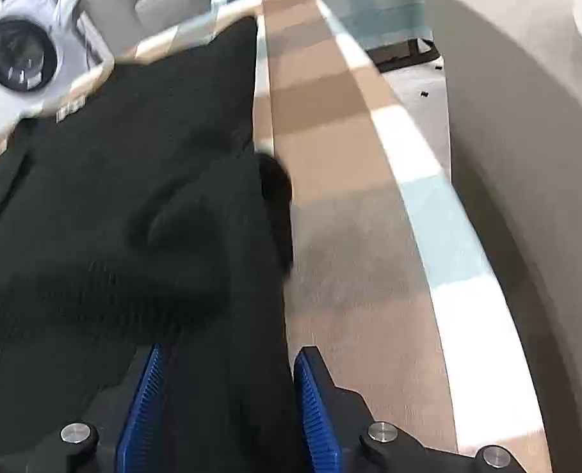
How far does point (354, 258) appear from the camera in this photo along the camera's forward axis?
0.19 metres

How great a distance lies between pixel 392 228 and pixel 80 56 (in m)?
2.39

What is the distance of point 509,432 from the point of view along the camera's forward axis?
4.82 inches

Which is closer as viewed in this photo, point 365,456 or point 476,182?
point 365,456

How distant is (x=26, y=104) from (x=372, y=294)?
282.5cm

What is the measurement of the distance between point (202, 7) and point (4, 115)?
165.5 cm

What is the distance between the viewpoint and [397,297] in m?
0.17

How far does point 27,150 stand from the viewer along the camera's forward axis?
42.0 cm

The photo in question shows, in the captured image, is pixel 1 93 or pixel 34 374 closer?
pixel 34 374

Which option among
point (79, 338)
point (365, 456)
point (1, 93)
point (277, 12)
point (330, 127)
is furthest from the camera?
point (1, 93)

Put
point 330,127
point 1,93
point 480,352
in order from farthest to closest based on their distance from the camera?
1. point 1,93
2. point 330,127
3. point 480,352

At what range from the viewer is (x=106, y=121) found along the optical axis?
377 mm

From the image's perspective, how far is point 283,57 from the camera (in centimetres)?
36.0

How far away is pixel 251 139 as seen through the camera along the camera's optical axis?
0.27m

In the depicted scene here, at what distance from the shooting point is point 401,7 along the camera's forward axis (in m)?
0.99

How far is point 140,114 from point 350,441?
35.7 centimetres

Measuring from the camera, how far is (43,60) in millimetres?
1844

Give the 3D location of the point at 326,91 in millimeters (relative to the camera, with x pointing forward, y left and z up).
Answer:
(298, -31, 115)

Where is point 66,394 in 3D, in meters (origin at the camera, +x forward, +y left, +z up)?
(0.173, 0.118, -0.085)

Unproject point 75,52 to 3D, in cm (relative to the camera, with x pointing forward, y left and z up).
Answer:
(188.9, 122.2, 113.2)

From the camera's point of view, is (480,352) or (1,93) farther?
(1,93)

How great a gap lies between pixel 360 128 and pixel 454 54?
0.13 m

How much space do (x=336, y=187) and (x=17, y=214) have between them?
0.30 meters
